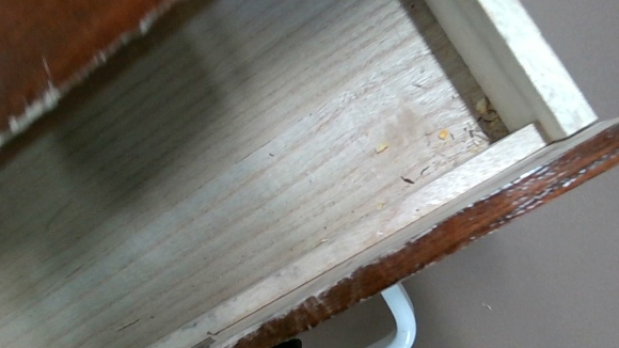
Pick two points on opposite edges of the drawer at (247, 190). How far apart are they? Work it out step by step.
Actual size: about 10.5 cm
Opposite edges: (151, 9), (317, 323)
Size in the image = sqrt((317 - 151)^2 + (323 - 9)^2) = 355 px
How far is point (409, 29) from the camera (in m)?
0.174
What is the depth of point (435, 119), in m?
0.175
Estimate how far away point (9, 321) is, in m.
0.241
